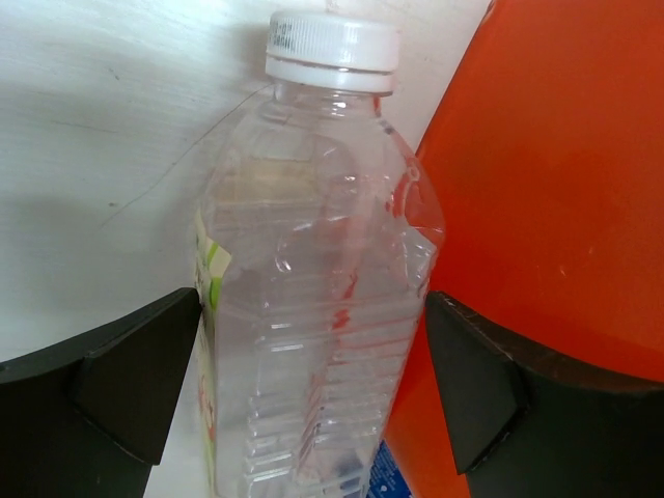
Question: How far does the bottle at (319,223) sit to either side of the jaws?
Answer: Right: 4 mm

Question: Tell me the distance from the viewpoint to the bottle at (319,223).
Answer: About 123 mm

